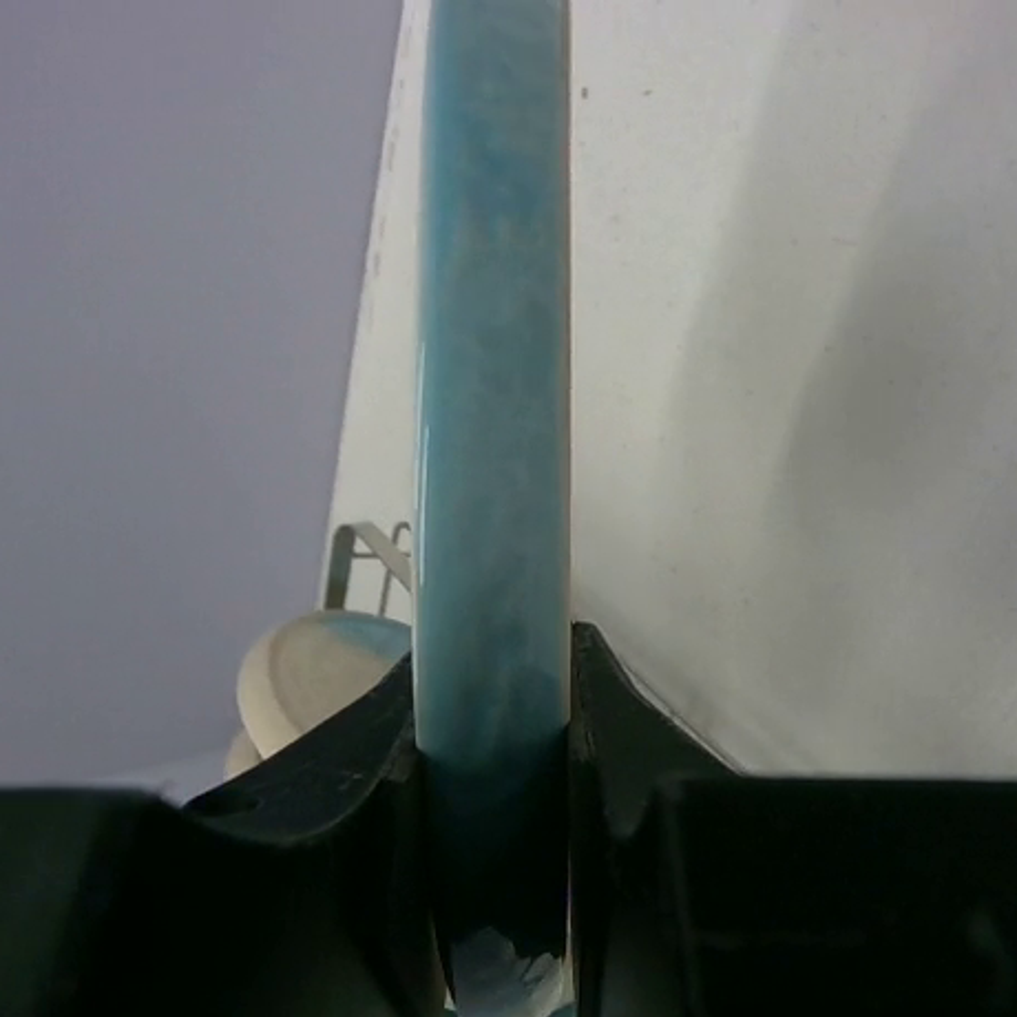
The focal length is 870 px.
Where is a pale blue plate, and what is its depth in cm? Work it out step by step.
Position in the image: (494, 330)
Edge pixels: (416, 523), (567, 523)
Size in the image = 567 − 416 = 151 px
Actual size ≈ 1.5 cm
Depth = focal length × actual size / size in the image = 870 × 1.5 / 151 = 8.6 cm
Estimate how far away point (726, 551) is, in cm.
39.3
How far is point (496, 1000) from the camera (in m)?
0.097
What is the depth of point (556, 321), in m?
0.089
